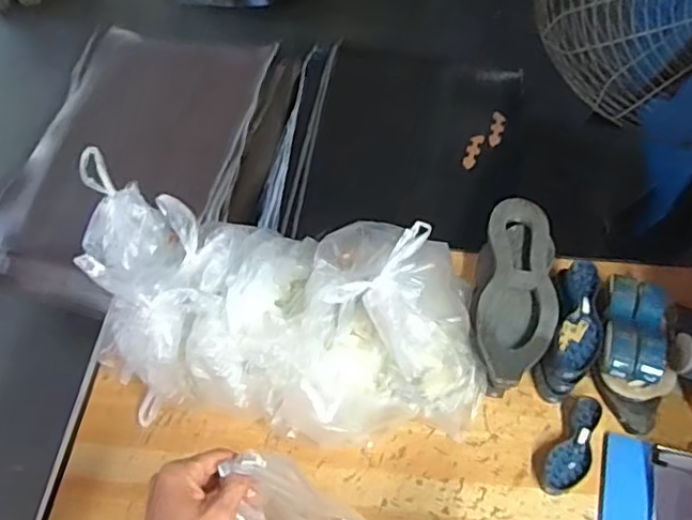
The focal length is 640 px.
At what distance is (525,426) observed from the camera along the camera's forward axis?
874 mm

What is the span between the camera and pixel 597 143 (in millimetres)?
1884

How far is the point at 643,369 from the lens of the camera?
2.634 feet

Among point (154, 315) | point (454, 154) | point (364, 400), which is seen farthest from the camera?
point (454, 154)

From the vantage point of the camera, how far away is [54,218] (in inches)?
66.33

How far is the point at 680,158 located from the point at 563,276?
0.953 meters

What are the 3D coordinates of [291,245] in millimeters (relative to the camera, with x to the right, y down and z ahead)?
(-78, -21, 923)

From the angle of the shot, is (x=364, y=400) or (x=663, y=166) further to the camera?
(x=663, y=166)

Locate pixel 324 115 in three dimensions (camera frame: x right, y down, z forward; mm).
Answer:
(-60, -405, 1793)

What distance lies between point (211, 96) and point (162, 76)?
0.473ft

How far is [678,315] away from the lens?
895 mm

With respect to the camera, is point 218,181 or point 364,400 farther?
point 218,181

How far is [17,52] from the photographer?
244.1 cm

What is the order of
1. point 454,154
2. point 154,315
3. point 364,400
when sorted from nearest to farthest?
point 154,315 < point 364,400 < point 454,154

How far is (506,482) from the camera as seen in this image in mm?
833

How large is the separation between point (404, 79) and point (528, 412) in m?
1.144

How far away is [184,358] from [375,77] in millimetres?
1204

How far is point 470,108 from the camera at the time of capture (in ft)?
5.781

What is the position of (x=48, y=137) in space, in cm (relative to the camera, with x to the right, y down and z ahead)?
(-83.8, -34.5, 180.9)

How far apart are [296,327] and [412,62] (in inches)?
49.46

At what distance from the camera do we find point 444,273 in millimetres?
835

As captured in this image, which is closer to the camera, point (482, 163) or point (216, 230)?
point (216, 230)

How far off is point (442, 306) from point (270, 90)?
1.257 metres
